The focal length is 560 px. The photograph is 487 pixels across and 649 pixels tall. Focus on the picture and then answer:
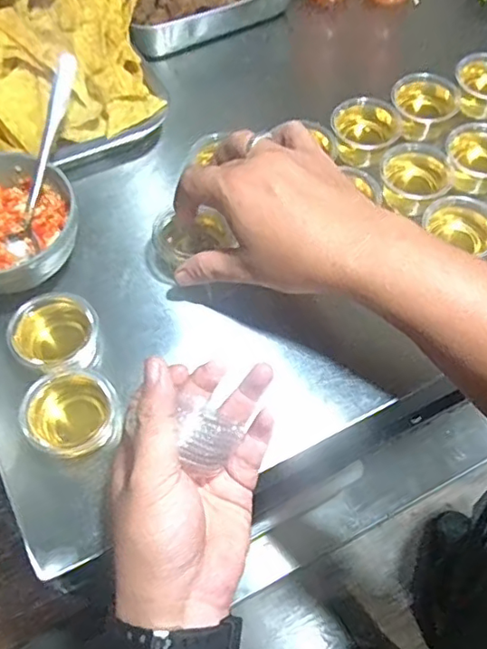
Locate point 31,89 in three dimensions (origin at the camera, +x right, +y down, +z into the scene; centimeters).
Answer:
(-17.5, -19.1, 50.3)

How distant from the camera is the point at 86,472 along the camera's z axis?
14.62 inches

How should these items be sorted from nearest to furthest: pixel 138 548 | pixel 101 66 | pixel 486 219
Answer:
pixel 138 548 < pixel 486 219 < pixel 101 66

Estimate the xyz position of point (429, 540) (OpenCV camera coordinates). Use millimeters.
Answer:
(390, 454, 1099)

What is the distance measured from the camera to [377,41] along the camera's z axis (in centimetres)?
70.3

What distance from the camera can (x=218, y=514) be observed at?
1.017 ft

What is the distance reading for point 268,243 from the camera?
34.9cm

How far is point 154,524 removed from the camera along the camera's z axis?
0.27 meters

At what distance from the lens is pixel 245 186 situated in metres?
0.36

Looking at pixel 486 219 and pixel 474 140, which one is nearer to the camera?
pixel 486 219

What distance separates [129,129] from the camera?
0.49 m

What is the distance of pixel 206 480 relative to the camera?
32.9 cm

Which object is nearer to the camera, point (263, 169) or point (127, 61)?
point (263, 169)

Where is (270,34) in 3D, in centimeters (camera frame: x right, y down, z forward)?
(3.0, -30.2, 64.0)

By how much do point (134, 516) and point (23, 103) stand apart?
379 mm

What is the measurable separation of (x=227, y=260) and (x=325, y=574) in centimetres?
90.4

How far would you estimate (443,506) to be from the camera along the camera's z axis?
1.17 m

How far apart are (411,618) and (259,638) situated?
31.2 cm

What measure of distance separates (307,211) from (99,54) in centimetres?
26.1

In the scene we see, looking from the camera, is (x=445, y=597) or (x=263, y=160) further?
(x=445, y=597)

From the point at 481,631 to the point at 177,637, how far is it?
101.7cm

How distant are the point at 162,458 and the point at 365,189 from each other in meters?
0.30

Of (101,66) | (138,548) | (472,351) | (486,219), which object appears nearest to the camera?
(138,548)
